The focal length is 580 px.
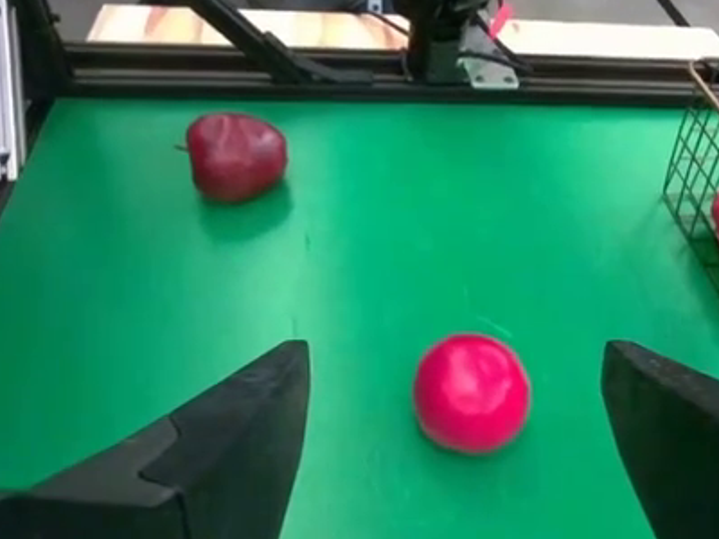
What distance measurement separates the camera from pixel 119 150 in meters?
0.53

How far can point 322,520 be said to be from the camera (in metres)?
0.33

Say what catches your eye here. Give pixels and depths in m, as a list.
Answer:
- red round fruit [471, 390]: 0.320 m

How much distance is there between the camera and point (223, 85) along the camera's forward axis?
22.57 inches

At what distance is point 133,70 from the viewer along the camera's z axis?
0.60 metres

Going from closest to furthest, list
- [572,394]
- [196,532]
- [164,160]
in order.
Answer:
[196,532], [572,394], [164,160]

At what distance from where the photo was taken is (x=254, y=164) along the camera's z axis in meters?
0.46

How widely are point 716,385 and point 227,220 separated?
0.43 meters

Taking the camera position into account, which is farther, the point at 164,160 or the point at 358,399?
the point at 164,160

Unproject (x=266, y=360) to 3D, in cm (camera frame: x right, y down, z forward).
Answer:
(-1.5, 1.5, 9.8)

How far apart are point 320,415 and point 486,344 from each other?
0.370 ft

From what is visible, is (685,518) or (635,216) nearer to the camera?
(685,518)

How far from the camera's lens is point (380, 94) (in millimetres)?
582

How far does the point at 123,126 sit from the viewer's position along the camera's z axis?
55.4 centimetres

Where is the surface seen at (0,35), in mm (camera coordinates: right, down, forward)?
(-289, -190, 504)

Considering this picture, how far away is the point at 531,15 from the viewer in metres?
2.44

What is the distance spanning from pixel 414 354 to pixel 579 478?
131 mm

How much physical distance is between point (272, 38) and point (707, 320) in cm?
44.5
